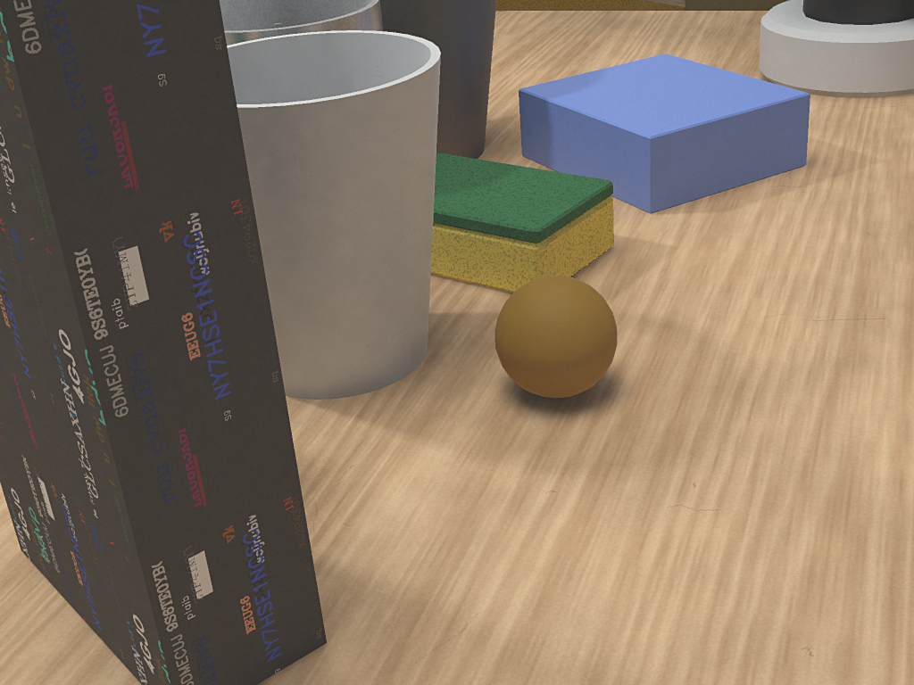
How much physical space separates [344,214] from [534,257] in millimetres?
106

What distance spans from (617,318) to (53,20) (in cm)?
27.3

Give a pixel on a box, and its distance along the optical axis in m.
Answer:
[665,129], 0.518 m

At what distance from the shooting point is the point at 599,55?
0.776 meters

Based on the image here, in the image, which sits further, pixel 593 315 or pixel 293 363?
pixel 293 363

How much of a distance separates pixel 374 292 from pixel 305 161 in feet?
0.173

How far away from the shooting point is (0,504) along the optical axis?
362 mm

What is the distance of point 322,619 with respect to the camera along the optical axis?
291 millimetres

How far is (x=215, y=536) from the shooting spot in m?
0.261

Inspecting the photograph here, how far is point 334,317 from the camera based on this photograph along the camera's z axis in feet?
1.264

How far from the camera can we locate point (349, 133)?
352 millimetres

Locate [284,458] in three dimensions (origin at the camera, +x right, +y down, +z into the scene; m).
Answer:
(-0.039, 0.026, 0.267)

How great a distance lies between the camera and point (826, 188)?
1.767ft

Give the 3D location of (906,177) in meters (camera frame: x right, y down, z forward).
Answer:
(0.205, -0.076, 0.543)

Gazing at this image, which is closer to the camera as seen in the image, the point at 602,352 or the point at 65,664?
the point at 65,664

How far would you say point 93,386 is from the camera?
23.2cm

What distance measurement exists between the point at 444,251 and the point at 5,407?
218 mm

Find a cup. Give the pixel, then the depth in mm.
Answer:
[343,200], 363 mm

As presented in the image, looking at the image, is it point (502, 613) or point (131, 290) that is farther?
point (502, 613)
